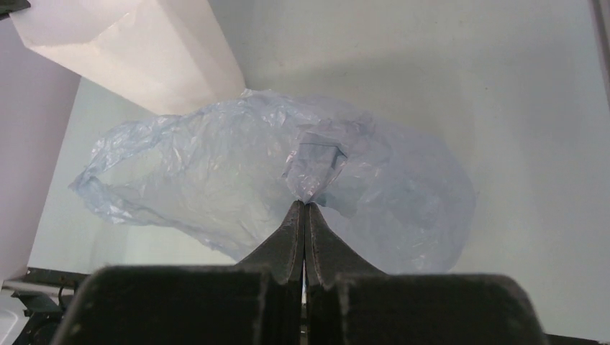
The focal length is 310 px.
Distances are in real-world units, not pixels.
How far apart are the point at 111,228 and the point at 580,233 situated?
31.75 inches

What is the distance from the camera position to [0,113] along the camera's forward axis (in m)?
0.715

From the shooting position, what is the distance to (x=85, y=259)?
0.655m

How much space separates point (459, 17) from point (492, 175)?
27.7 cm

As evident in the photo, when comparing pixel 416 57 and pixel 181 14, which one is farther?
pixel 416 57

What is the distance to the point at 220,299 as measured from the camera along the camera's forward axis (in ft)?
0.102

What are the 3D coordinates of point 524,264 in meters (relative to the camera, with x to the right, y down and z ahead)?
(0.281, 0.120, 0.398)

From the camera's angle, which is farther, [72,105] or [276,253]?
[72,105]

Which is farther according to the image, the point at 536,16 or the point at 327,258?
the point at 536,16

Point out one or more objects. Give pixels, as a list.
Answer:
- film [272,172]

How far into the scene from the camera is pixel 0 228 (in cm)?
71.0

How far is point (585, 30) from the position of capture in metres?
0.449

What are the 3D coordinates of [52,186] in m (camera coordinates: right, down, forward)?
(-0.629, 0.034, 0.754)

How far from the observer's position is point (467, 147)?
459 mm

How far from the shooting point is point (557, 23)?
0.464m

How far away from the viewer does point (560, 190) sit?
1.332 feet

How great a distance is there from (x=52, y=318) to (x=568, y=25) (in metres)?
0.931

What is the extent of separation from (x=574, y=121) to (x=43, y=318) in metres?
0.853
